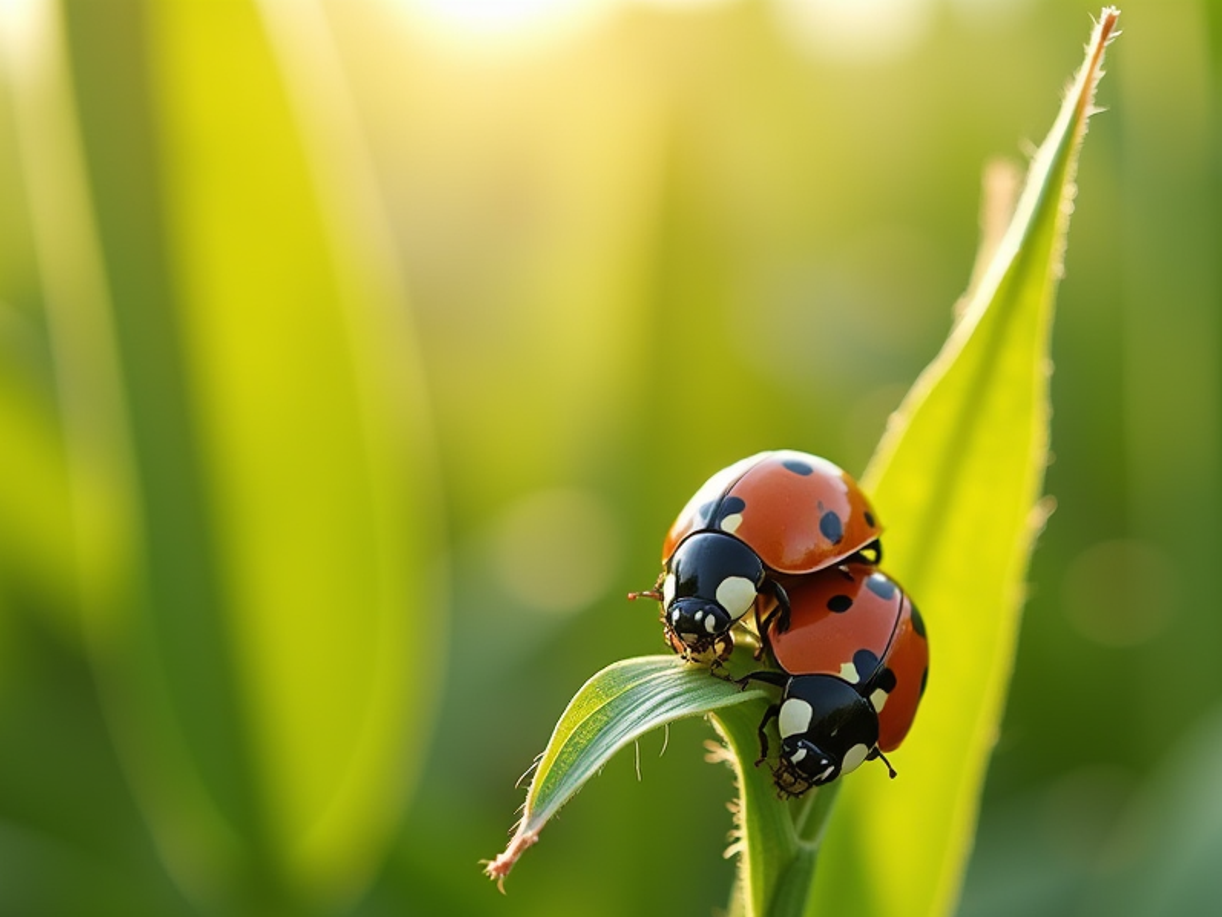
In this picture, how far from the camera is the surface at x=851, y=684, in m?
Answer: Around 0.074 m.
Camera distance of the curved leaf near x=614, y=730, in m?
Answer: Around 0.065 m.
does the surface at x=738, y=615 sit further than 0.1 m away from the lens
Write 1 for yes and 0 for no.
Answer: 0
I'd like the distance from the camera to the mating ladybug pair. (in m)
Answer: Around 0.080 m.
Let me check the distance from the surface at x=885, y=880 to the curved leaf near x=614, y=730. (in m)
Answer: Around 0.021 m.
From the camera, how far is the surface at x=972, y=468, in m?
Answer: Around 0.079 m.
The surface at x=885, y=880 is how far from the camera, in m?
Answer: Around 0.084 m.
